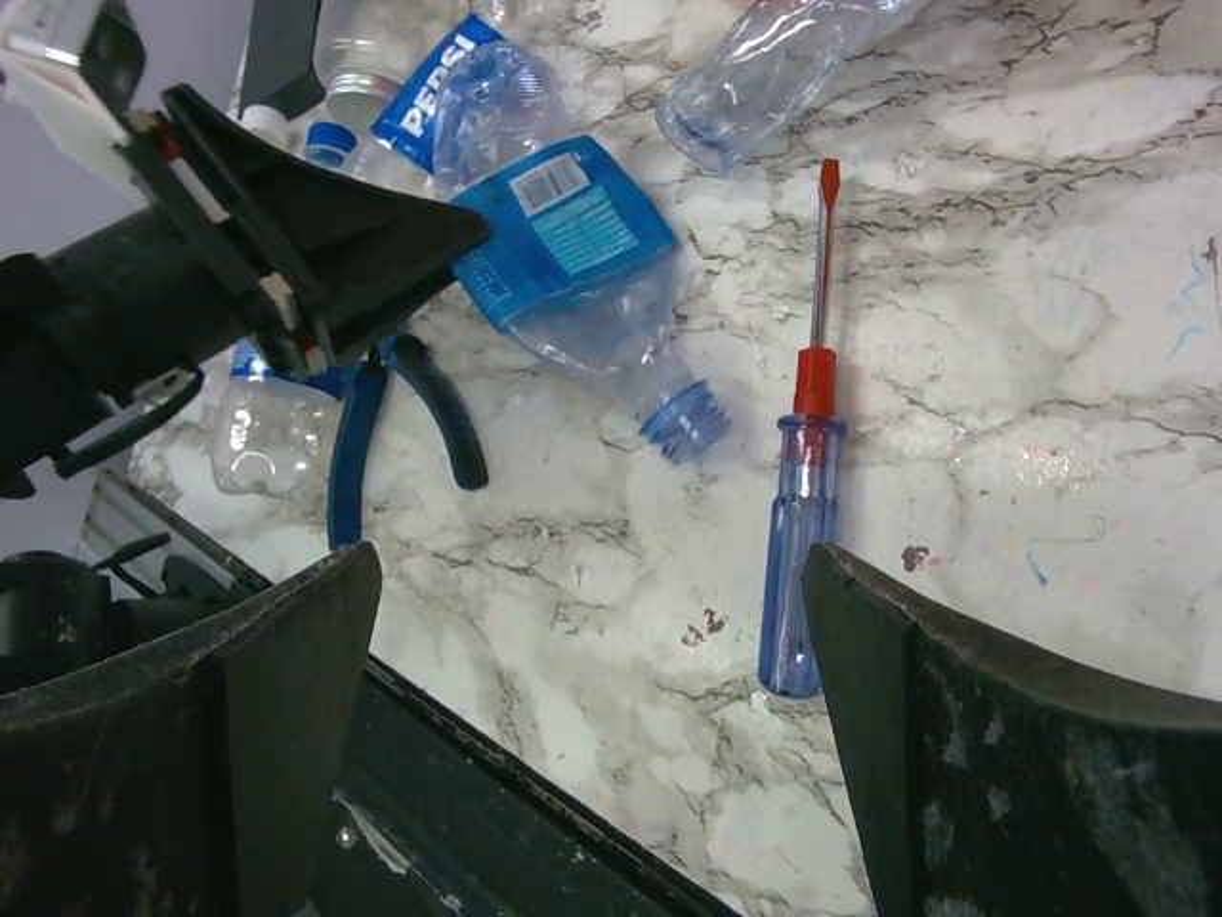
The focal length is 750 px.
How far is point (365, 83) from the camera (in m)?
0.406
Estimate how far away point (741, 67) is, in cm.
27.4
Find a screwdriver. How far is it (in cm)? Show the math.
Pixel: (812, 430)
Endpoints: (789, 695), (834, 159)
Span in the image = √((834 − 789)² + (695 − 159)²) = 538 px
Actual span ≈ 19.2 cm
Distance from the camera = focal length × actual span / span in the image = 750 × 19.2 / 538 = 26.8 cm
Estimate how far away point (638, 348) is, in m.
0.321
